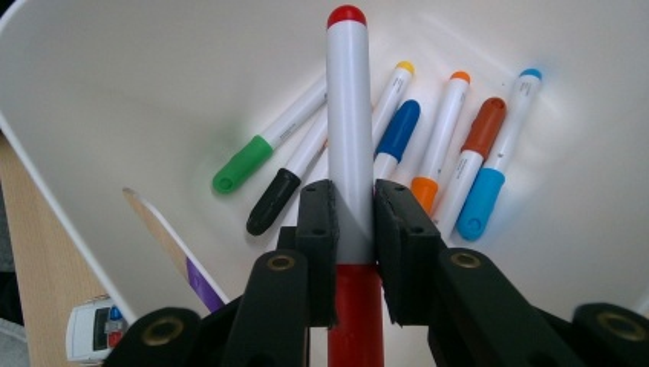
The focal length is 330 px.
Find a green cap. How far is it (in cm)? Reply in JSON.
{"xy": [247, 161], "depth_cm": 22.7}
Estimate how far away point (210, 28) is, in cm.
16.4
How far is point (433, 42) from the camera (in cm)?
26.6
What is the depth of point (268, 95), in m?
0.233
